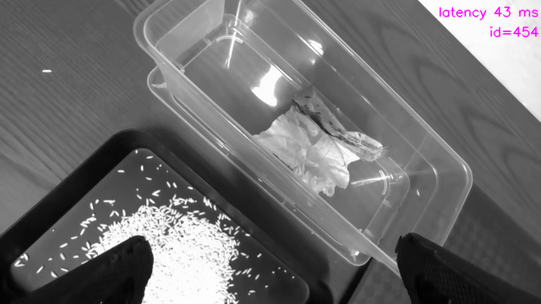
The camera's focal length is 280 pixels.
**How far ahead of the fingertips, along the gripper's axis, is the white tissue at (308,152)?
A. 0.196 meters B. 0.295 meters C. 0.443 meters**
A

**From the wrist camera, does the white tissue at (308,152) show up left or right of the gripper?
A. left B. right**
B

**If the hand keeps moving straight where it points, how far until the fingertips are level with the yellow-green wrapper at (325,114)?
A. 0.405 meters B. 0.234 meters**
B

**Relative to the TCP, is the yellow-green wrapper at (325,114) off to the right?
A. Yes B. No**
A

